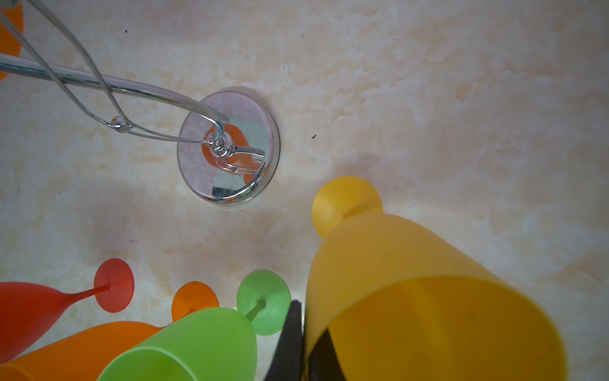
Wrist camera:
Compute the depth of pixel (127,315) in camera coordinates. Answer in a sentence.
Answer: The camera is separated from pixel (127,315) by 317 mm.
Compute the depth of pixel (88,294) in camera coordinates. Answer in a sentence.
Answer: The camera is separated from pixel (88,294) by 290 mm.
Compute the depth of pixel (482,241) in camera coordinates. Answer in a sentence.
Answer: The camera is separated from pixel (482,241) by 231 mm.
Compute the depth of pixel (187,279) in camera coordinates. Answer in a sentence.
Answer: The camera is separated from pixel (187,279) by 301 mm.
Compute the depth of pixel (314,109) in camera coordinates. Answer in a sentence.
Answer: The camera is separated from pixel (314,109) by 281 mm.
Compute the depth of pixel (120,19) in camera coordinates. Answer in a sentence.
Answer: The camera is separated from pixel (120,19) by 364 mm.
